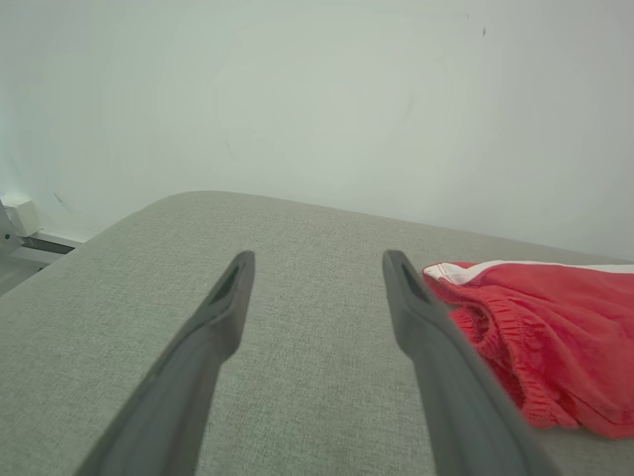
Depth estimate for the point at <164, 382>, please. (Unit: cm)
around 6.2 centimeters
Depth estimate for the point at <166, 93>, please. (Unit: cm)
around 61.2 centimeters
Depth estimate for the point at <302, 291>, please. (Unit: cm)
around 28.4 centimeters
